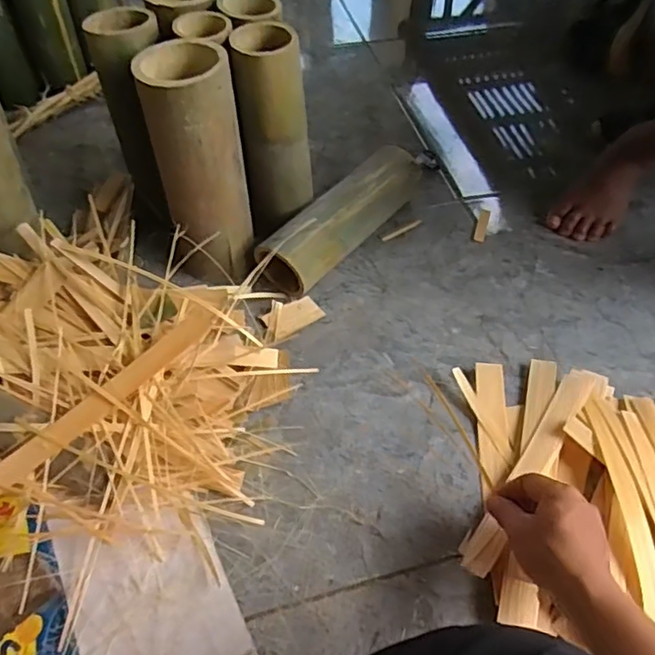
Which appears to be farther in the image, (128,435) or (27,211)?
(27,211)

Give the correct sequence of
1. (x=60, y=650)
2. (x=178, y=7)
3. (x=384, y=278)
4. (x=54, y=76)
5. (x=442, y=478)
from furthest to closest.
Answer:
(x=54, y=76), (x=384, y=278), (x=178, y=7), (x=442, y=478), (x=60, y=650)

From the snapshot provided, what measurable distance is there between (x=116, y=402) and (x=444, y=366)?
0.376 meters

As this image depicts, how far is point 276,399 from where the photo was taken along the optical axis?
68.0 centimetres

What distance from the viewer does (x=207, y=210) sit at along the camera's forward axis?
2.315ft

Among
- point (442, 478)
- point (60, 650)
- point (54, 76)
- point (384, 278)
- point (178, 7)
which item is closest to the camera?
point (60, 650)

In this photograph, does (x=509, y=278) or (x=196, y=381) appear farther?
(x=509, y=278)

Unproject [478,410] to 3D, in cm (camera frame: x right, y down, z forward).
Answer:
(17.6, 9.7, 67.9)

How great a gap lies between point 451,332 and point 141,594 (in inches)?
18.23

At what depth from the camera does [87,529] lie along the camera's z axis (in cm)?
57.1

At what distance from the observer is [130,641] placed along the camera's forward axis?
20.92 inches

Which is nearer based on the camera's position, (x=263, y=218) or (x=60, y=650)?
(x=60, y=650)

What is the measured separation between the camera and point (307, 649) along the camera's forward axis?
0.536 m

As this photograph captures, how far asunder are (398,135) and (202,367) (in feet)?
1.936

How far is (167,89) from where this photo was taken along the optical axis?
1.960 feet

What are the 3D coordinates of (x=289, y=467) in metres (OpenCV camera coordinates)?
(-0.041, 0.153, 0.640)

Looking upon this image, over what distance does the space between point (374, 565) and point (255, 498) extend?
138mm

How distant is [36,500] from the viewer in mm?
591

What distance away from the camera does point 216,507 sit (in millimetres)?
598

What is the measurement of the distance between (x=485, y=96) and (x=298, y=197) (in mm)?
1217

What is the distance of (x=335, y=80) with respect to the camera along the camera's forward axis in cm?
114.7

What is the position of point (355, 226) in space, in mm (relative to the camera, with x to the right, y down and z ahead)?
(39, -139, 807)

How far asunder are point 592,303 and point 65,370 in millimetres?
662
